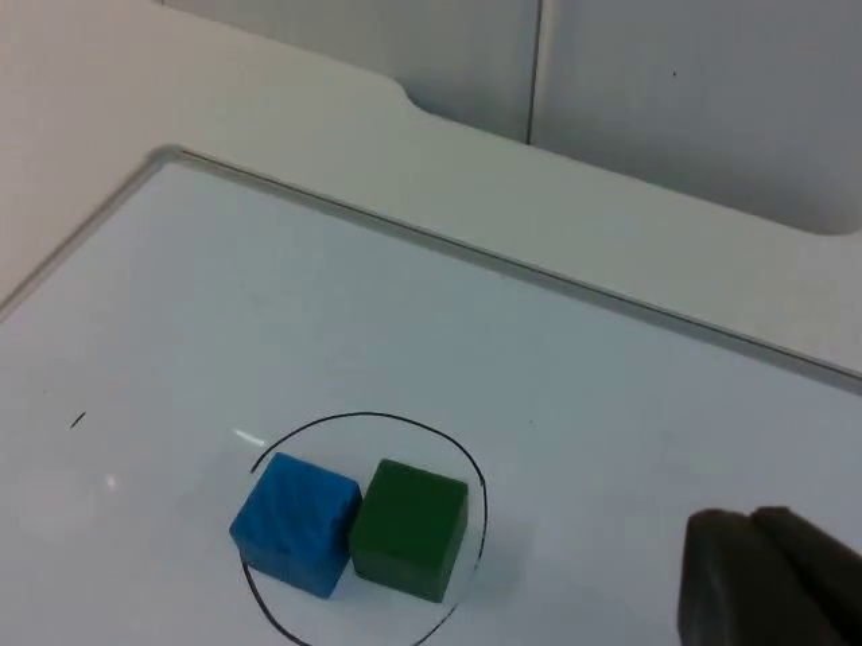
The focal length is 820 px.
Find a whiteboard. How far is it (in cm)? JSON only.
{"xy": [220, 315], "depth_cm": 56.5}
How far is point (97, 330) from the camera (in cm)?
56.1
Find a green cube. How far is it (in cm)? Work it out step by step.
Location: (411, 521)
Endpoints: (390, 586), (427, 471)
Size in pixels = sqrt((427 - 390)^2 + (586 - 471)^2) = 121 px
Physical size: about 6.5 cm
Distance = focal length * physical size / size in pixels = 820 * 6.5 / 121 = 44.0 cm
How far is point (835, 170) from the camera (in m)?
0.601
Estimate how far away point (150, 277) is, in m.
0.588
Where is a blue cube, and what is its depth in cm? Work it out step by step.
Location: (291, 525)
Endpoints: (275, 576), (321, 469)
Size in pixels = sqrt((321 - 275)^2 + (576 - 469)^2) = 116 px
Physical size: about 6.2 cm
Distance = focal length * physical size / size in pixels = 820 * 6.2 / 116 = 43.8 cm
